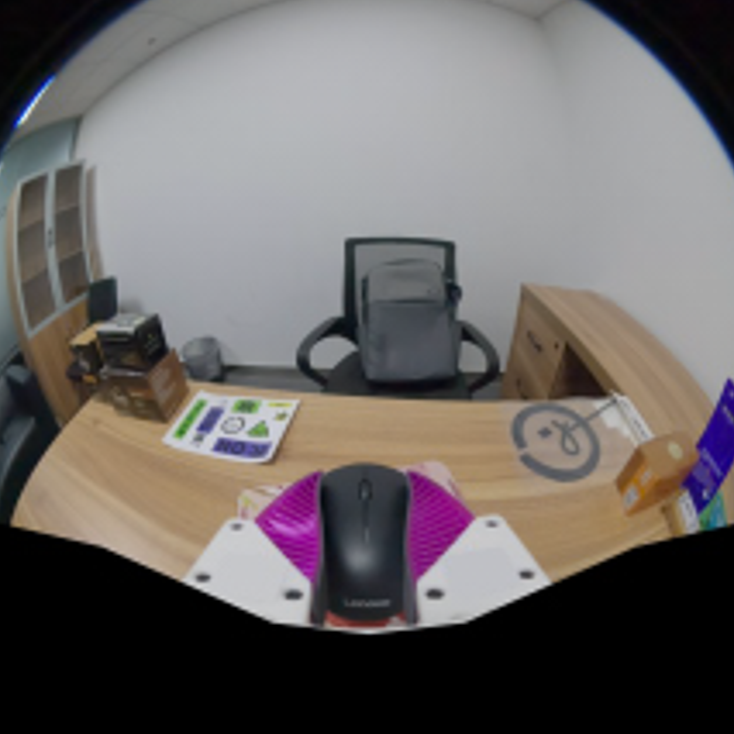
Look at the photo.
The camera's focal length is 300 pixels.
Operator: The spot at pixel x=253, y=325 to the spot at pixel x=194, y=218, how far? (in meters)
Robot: 0.77 m
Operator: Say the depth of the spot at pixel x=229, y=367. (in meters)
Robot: 1.90 m
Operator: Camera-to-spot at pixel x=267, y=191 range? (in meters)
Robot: 1.31 m
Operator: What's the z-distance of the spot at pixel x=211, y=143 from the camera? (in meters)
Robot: 1.14 m
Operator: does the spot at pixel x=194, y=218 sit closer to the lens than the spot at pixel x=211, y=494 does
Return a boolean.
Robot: false
